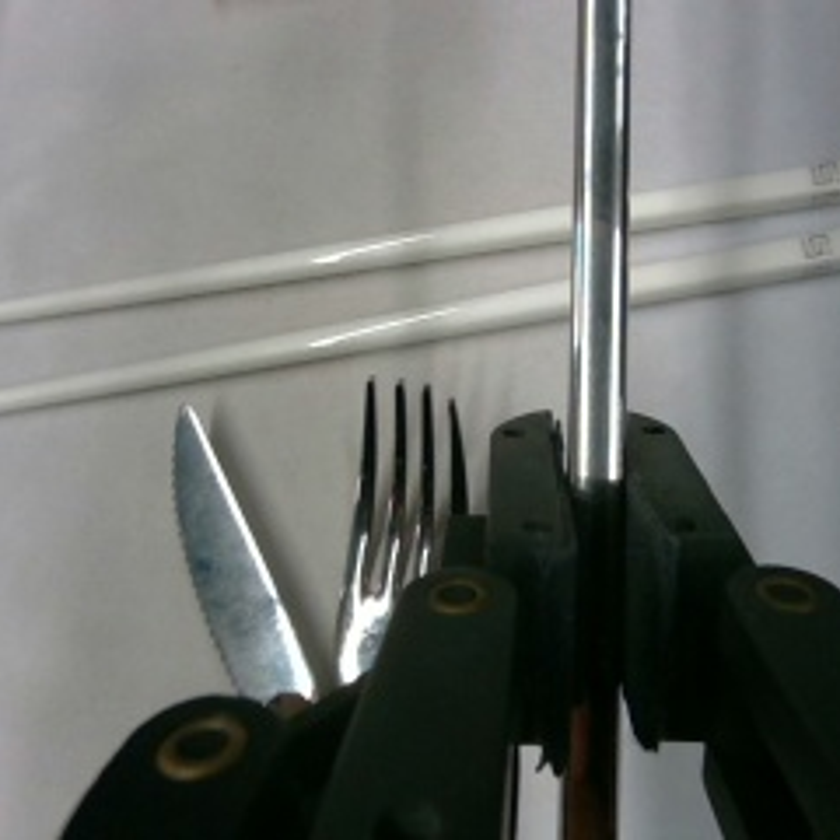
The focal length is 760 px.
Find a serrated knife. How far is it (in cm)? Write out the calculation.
Pixel: (232, 561)
Edge pixels: (173, 446), (279, 694)
Size in the image = √((279 − 173)² + (694 − 446)²) = 270 px
Actual size ≈ 5.3 cm
Distance = focal length × actual size ÷ size in the image = 760 × 5.3 ÷ 270 = 14.9 cm
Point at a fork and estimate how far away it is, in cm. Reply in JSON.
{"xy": [400, 509], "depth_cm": 14.9}
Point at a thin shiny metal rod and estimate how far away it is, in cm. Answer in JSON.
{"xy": [596, 225], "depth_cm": 9.2}
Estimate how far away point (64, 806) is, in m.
0.147
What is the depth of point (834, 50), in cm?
15.8
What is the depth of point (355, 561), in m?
0.148
